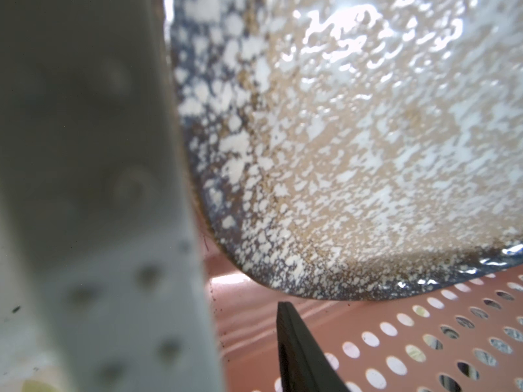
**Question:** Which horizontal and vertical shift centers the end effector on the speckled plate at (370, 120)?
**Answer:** 46 millimeters right / 74 millimeters up.

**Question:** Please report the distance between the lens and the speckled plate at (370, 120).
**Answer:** 78 millimeters.

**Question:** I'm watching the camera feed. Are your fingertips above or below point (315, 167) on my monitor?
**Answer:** Below.

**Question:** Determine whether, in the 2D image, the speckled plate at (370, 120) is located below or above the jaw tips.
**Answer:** Above.

